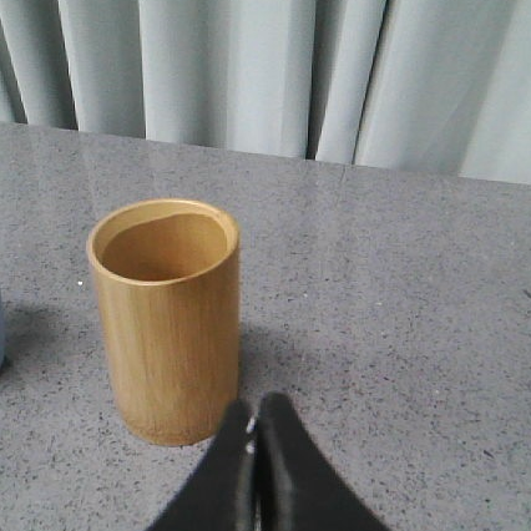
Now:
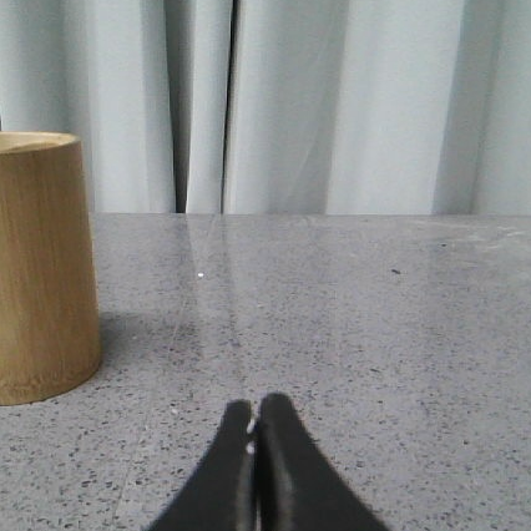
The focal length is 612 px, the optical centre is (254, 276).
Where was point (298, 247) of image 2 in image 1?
[429, 236]
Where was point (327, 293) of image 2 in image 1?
[452, 321]
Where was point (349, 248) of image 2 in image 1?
[483, 245]
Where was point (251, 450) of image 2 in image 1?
on the gripper
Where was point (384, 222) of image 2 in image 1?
[526, 201]
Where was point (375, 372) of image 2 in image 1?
[488, 455]
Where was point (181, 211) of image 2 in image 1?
[311, 156]
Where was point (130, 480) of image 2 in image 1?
out of view
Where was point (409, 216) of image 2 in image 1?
out of view
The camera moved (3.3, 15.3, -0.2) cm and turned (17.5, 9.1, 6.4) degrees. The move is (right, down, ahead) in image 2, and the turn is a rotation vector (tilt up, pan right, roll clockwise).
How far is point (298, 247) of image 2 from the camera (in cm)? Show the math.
In image 1: (429, 236)
Lens distortion: small
With the camera's turn undone = (429, 236) rotated by (-17.5, -9.1, -6.4) degrees = (335, 410)
Disparity in y = 410 − 247 = 163 px
Pixels from centre = 410 − 276 = 134 px
Depth = (focal length × move down − pixels from centre × move ahead) ÷ disparity = (612 × 15.3 − 134 × (-0.2)) ÷ 163 = (9363.6 − (-26.8)) ÷ 163 = 9390.4 ÷ 163 = 57.6 cm
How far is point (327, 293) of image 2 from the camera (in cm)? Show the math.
In image 1: (452, 321)
Lens distortion: small
With the camera's turn undone = (452, 321) rotated by (-17.5, -9.1, -6.4) degrees = (372, 495)
Disparity in y = 495 − 293 = 202 px
Pixels from centre = 495 − 276 = 219 px
Depth = (focal length × move down − pixels from centre × move ahead) ÷ disparity = (612 × 15.3 − 219 × (-0.2)) ÷ 202 = (9363.6 − (-43.8)) ÷ 202 = 9407.4 ÷ 202 = 46.6 cm
